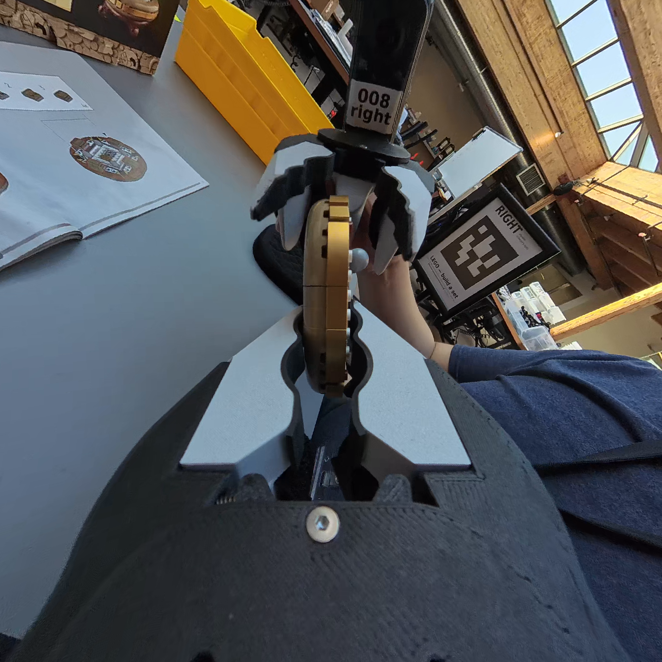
### From where the camera sits, does the point at (480, 4) lie nearer than the point at (492, 445)? True or false?
False

### In this picture, how far from the camera is the point at (553, 404)? Tell me briefly.
Looks like 27.7 cm.

### What distance is the point at (315, 27) from the camera at? Answer in a sentence.
It's roughly 126.8 cm from the lens.

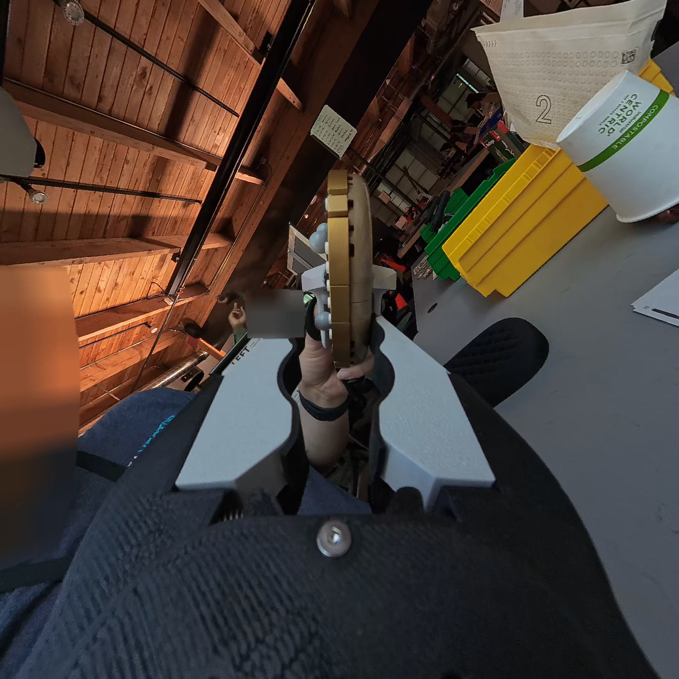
### From where the camera sits, does the point at (36, 100) lie nearer than the point at (219, 79)? True or false?
True

### In this picture, how far from the camera is the point at (270, 447)? Tell me briefly.
Looks like 7.0 cm.

### What distance is the point at (608, 422) from the camera at? Answer in a sentence.
It's roughly 20.0 cm from the lens.

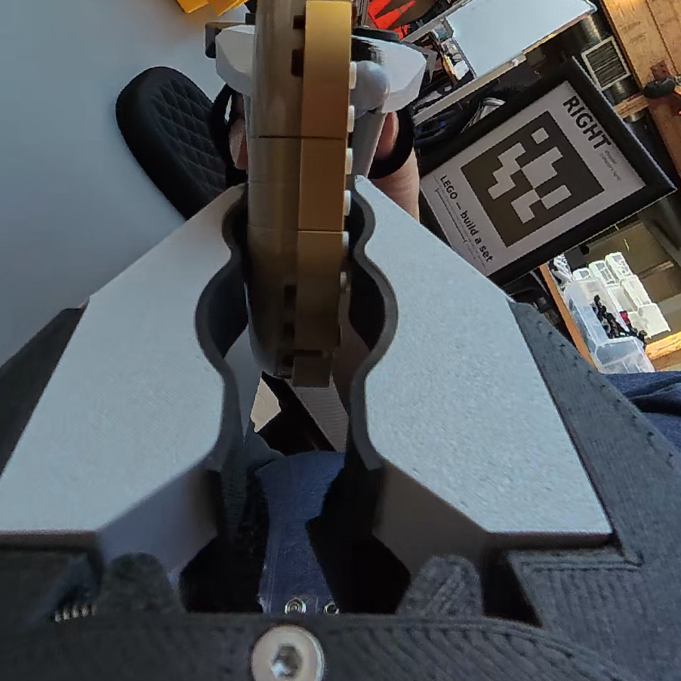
### From where the camera sits, does the point at (199, 606) lie nearer than the point at (75, 493)? True or false?
False

### In this picture, how far from the camera is the point at (1, 670)? Tell me briefly.
Looks like 5.4 cm.

### What distance is the point at (646, 186) from the camera at? Answer in a sentence.
It's roughly 80.2 cm from the lens.

